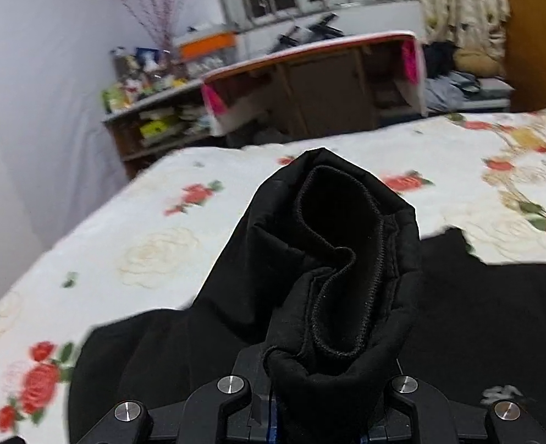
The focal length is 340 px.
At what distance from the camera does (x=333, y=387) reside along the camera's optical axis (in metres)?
0.07

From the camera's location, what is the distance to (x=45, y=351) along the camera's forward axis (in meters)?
0.42

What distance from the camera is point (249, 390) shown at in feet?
0.25

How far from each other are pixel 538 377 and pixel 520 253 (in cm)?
23.0

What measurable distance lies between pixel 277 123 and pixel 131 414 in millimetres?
1742

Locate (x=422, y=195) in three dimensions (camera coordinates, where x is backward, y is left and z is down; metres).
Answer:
(-0.577, -0.275, -0.051)

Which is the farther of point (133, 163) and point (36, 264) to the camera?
point (133, 163)

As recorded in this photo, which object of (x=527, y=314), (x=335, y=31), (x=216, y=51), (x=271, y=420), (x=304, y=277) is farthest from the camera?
(x=216, y=51)

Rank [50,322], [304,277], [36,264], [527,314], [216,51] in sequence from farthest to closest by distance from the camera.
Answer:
[216,51]
[36,264]
[50,322]
[527,314]
[304,277]

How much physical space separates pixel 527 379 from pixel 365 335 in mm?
243

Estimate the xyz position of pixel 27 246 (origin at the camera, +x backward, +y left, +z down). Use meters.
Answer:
(-1.158, 1.059, 0.089)

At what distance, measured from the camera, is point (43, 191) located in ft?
4.13

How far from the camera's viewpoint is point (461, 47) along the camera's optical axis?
1355 mm

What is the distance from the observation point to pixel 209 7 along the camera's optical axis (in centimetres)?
163.4

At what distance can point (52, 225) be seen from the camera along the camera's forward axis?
1296 millimetres

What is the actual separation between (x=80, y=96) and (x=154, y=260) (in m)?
1.37

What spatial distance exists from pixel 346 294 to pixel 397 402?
32 millimetres

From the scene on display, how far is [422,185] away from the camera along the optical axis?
2.001 feet

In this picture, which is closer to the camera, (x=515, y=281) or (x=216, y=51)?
(x=515, y=281)

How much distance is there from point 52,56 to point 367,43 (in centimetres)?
146.3

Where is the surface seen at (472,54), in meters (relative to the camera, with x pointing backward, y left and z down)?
(-1.229, -0.901, -0.802)

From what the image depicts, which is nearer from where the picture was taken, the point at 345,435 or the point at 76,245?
the point at 345,435

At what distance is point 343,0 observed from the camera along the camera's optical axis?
1538 mm
